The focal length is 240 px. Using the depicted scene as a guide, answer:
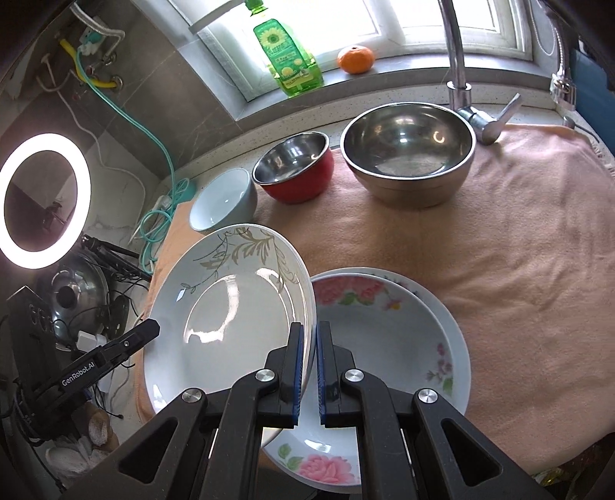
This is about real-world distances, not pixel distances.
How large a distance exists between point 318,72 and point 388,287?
43.8cm

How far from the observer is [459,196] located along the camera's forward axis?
22.0cm

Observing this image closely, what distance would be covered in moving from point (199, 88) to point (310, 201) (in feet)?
1.273

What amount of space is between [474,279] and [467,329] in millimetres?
48

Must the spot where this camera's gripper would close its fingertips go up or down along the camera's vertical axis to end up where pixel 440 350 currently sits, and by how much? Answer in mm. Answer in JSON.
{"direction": "down", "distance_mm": 24}

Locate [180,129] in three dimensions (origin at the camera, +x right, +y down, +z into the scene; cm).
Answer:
(-32.7, -34.9, 46.3)

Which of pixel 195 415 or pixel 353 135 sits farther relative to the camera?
pixel 353 135

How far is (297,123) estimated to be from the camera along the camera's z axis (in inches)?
17.64

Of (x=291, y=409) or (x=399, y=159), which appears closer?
(x=291, y=409)

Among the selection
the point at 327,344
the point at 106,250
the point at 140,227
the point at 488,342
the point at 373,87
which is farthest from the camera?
the point at 140,227

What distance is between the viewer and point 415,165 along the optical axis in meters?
0.230

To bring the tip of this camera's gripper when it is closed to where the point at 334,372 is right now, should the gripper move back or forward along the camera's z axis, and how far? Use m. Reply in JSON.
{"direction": "back", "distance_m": 0.048}

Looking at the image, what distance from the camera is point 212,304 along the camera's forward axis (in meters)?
0.197

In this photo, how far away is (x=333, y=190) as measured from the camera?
0.297 meters

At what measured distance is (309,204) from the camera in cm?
30.2

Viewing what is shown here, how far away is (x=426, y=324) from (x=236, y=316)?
14.7 cm

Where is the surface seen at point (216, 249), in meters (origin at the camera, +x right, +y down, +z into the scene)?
(-0.081, -0.015, 0.196)

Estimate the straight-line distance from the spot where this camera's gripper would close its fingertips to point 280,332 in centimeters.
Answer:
3.5

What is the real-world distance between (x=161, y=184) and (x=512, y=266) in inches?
33.70

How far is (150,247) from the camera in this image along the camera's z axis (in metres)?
0.512

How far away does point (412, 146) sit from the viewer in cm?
23.3

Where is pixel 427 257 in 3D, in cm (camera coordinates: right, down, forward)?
(11.4, -0.9, 21.0)

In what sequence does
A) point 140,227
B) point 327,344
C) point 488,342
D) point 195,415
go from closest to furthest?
1. point 195,415
2. point 327,344
3. point 488,342
4. point 140,227

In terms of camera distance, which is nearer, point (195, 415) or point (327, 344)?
point (195, 415)

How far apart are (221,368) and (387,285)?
0.477 ft

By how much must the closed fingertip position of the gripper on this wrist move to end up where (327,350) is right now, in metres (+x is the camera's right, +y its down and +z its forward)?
(0.007, -0.001, -0.034)

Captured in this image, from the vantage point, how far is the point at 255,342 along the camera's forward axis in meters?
0.164
